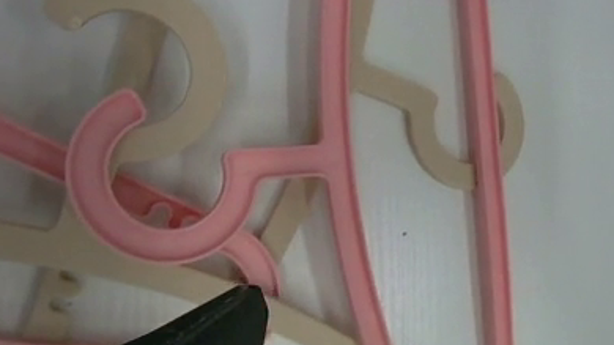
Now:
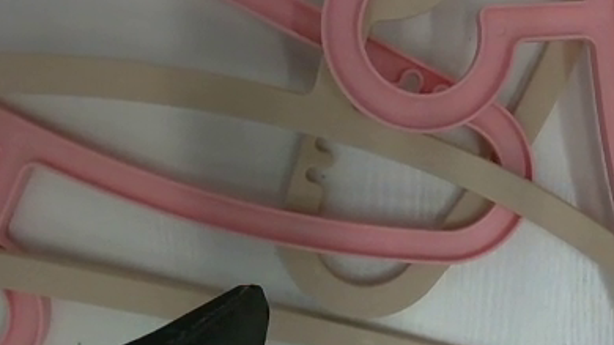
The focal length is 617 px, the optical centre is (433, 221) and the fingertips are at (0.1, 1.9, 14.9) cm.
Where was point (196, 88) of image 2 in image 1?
out of view
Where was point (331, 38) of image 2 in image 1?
[76, 180]
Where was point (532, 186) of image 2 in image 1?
[280, 303]
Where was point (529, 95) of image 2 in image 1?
[274, 222]
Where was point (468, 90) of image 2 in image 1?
[216, 223]
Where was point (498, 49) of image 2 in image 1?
[242, 186]
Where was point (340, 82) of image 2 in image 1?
[87, 222]
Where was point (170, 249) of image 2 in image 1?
out of view
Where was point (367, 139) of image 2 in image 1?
[116, 271]
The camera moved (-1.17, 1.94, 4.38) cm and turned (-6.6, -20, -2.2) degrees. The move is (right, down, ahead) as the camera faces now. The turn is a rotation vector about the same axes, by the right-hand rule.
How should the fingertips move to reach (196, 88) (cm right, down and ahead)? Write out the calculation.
Match in image 1: out of view, so can't triangulate
Depth by eye ≈ 25.1 cm
Right of the camera = (x − centre x) × depth / focal length = (196 − 433) × 25.1 / 617 = -9.6 cm
Down from the camera = (y − centre y) × depth / focal length = (88 − 221) × 25.1 / 617 = -5.4 cm
Offset = (right, down, depth) − fingertips = (-9.6, -5.4, 25.1) − (0.1, 1.9, 14.9) = (-9.7, -7.3, 10.2) cm
Between the fingers? no
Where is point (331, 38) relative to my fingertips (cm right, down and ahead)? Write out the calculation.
Match in image 1: (76, 180)
Lens distortion: small
Without the rotation = (76, 180) rotated by (6.6, 20, 2.2) degrees = (324, 108)
Parallax in y = 108 − 38 = 70 px
Pixels from centre = 108 − 221 = -113 px
Depth = (focal length × move down − pixels from centre × move ahead) / parallax = (617 × 1.94 − (-113) × 4.38) / 70 = (1196.98 − (-494.94)) / 70 = 1691.92 / 70 = 24.2 cm
Right of the camera = (x − centre x) × depth / focal length = (331 − 433) × 24.2 / 617 = -4.0 cm
Down from the camera = (y − centre y) × depth / focal length = (38 − 221) × 24.2 / 617 = -7.2 cm
Offset = (right, down, depth) − fingertips = (-4.0, -7.2, 24.2) − (0.1, 1.9, 14.9) = (-4.1, -9.1, 9.3) cm
Between the fingers? no
